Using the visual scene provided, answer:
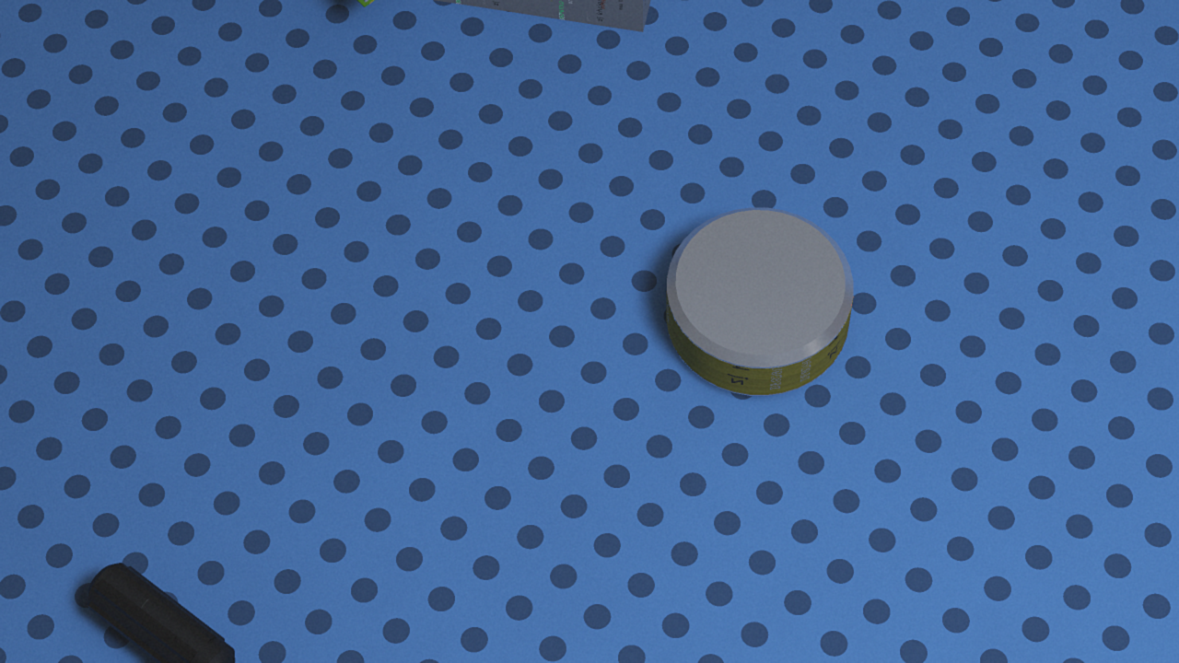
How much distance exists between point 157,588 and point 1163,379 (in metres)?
0.463

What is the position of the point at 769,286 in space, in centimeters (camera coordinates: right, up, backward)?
(8.2, 2.0, -111.0)

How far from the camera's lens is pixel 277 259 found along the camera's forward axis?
1164mm

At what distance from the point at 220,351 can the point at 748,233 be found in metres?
0.251

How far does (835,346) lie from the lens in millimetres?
1112

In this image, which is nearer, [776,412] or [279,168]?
[776,412]

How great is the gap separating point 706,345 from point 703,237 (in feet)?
0.184

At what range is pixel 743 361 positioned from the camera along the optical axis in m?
1.094

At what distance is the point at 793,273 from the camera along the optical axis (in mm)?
1113

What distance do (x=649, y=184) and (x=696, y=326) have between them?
10.7 cm

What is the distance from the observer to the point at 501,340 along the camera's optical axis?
113.9 cm

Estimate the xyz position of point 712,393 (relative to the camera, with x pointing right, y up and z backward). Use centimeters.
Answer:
(5.6, -2.9, -112.3)

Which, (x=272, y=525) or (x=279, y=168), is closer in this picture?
(x=272, y=525)

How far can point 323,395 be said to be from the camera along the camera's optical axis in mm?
1126

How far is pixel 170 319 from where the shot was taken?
45.21 inches

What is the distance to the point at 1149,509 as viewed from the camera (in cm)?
109.0

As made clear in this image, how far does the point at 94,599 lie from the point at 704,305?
29.8 cm

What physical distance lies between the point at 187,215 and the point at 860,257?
0.323 meters

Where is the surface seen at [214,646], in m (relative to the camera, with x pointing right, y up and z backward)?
(-0.159, -0.134, -1.041)

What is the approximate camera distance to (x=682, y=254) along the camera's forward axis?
3.673 ft
